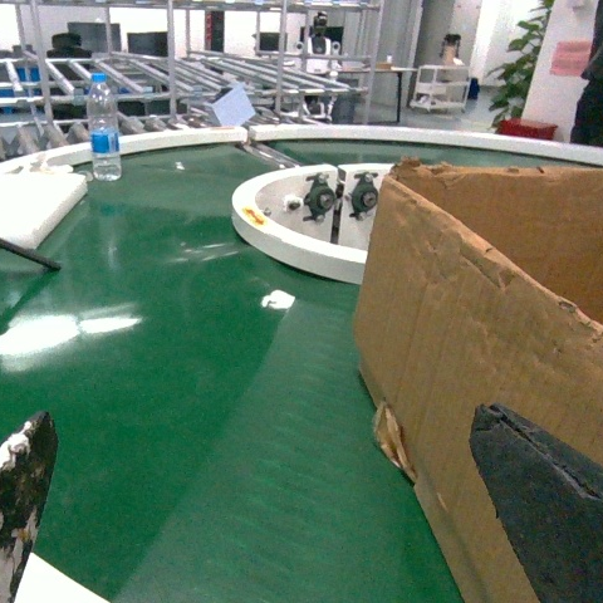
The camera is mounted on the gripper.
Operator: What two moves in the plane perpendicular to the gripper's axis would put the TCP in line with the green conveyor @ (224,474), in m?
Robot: Left: 0.009 metres and down: 0.233 metres.
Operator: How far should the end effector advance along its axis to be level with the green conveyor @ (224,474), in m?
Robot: 0.196 metres.
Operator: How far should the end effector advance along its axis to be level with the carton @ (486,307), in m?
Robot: 0.152 metres.
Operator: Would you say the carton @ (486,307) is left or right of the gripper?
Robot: Right.
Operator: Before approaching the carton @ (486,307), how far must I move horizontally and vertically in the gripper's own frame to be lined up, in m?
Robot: Right: 0.127 metres and down: 0.061 metres.
